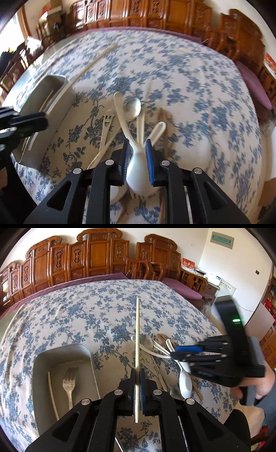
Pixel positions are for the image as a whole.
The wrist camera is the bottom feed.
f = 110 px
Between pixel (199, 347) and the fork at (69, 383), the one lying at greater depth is pixel (199, 347).
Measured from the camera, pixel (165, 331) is 30.2 centimeters away.
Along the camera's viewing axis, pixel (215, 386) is 20.7 centimeters out.
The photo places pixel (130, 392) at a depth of 7.9 centimeters.
